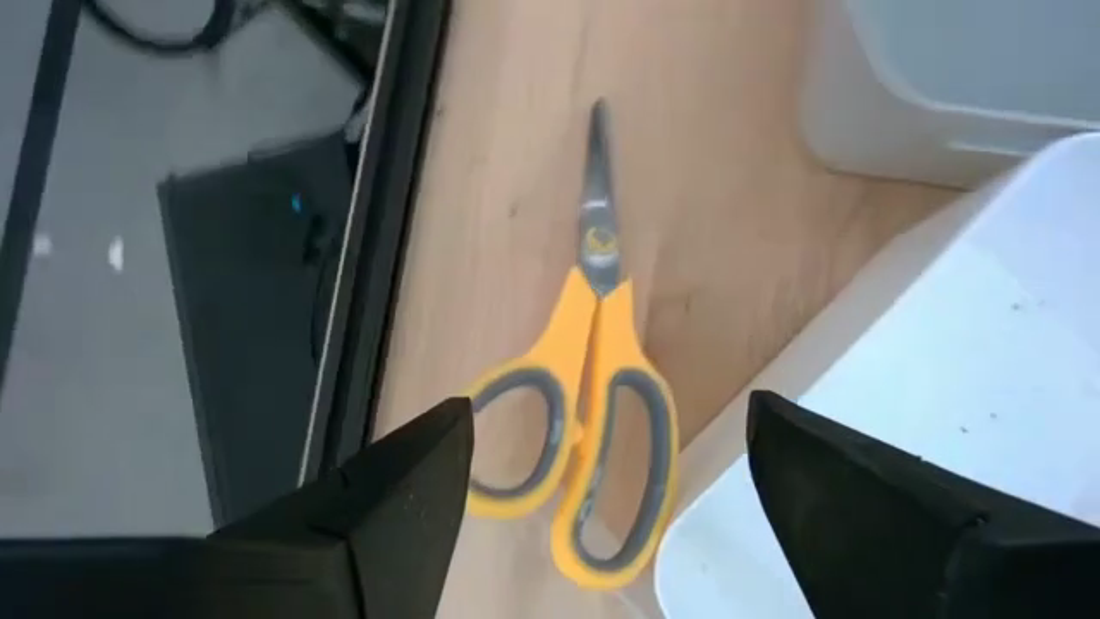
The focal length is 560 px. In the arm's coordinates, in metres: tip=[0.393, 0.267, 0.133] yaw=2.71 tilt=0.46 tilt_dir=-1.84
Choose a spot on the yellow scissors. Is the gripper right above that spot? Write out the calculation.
Yellow scissors: pixel (586, 411)
Spot straight below the gripper: (604, 400)
Offset right in the image ≈ -0.005 m
Offset up in the image ≈ -0.003 m
Image right, in the arm's axes = (cos(yaw), sin(yaw)) = (cos(2.71), sin(2.71)) = (-0.908, 0.418)
Image up, in the arm's axes = (-sin(yaw), cos(yaw)) = (-0.418, -0.908)
Move = offset right × image right + offset up × image up = -0.005 × (-0.908, 0.418) + (-0.003) × (-0.418, -0.908) = (0.006, 0.001) m
Goal = tip + move = (0.393, 0.267) + (0.006, 0.001) = (0.399, 0.268) m
Distance to move = √(0.006² + 0.001²) = 0.006 m
Lined up (within 0.02 m)? 0.006 < 0.02, so yes
